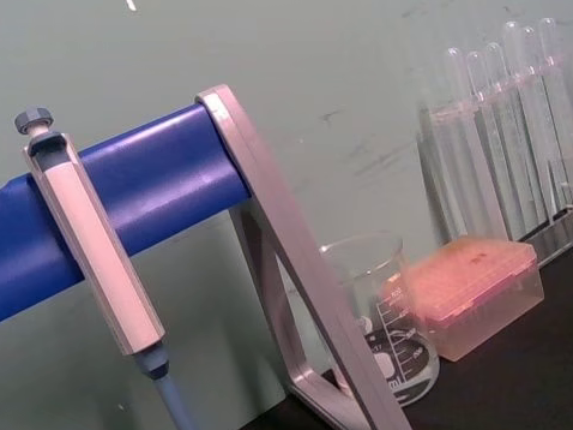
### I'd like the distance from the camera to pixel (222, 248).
roughly 43.7 centimeters

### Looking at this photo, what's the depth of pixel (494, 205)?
roughly 53.2 centimeters

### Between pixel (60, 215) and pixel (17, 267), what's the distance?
roughly 3.8 centimeters

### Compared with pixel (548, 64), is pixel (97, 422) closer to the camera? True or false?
true

